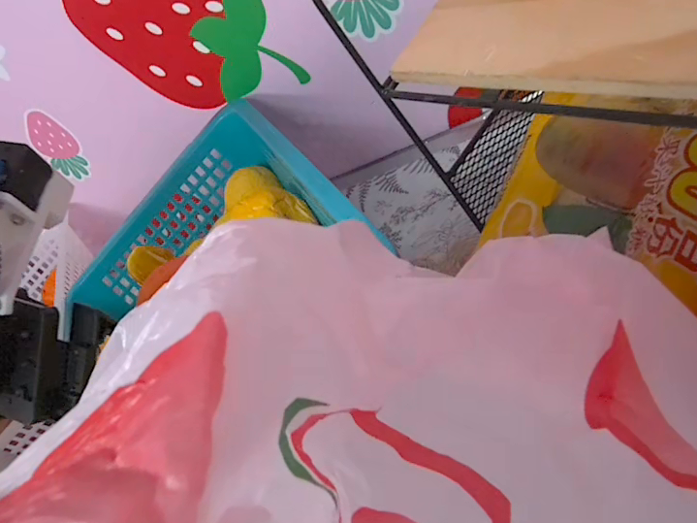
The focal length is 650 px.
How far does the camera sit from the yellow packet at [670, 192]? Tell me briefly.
About 27.3cm from the camera.

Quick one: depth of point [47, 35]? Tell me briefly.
It's about 59.2cm away.

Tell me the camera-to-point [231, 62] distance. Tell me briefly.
57.9cm from the camera.

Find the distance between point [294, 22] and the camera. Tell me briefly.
The camera is 53.8cm from point [294, 22].

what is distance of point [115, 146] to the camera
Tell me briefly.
Depth: 68.8cm.

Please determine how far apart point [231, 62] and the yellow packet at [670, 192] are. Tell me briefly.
Straight line: 40.6cm.

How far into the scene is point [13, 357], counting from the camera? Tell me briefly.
Close to 32.7cm.

